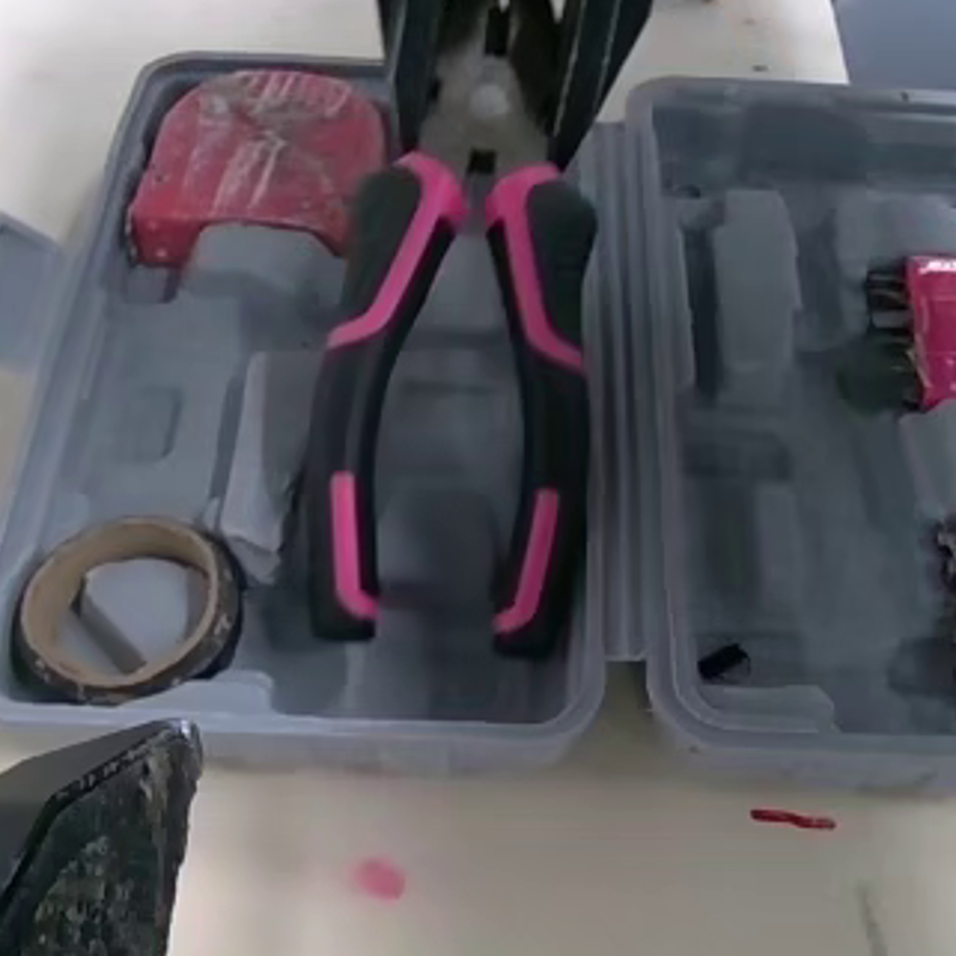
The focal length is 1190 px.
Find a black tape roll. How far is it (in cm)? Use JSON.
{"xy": [52, 614], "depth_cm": 22.7}
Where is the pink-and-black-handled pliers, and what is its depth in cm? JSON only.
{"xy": [373, 373], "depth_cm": 22.5}
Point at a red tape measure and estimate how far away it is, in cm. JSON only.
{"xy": [248, 168], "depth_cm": 28.3}
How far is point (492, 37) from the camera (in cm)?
24.0
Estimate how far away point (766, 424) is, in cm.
26.0
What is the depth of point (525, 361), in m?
0.228
